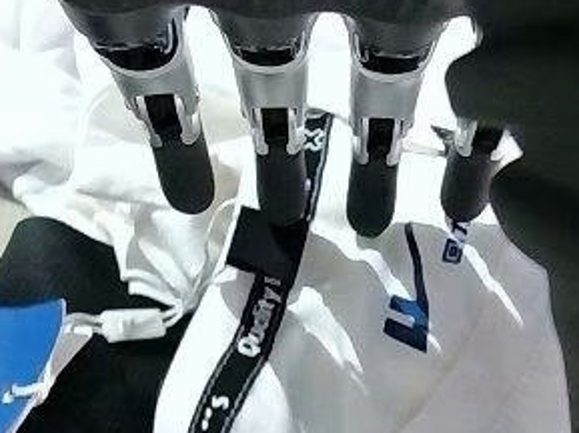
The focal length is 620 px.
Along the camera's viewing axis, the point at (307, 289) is 15.9 cm out.
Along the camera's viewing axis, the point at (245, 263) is 17.3 cm out.
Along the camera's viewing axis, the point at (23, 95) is 25.4 cm out.
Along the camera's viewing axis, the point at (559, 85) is 5.3 cm out.
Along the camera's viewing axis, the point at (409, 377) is 14.0 cm out.
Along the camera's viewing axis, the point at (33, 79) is 26.3 cm out.
